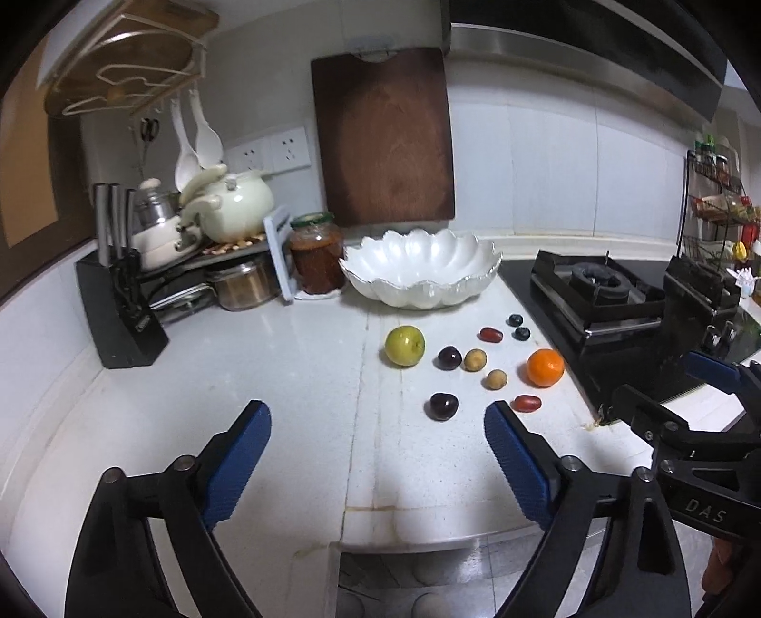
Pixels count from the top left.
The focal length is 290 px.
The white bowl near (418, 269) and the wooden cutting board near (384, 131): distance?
290 mm.

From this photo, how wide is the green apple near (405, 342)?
46 mm.

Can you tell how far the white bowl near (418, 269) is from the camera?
578 mm.

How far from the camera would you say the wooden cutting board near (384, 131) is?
484 mm.

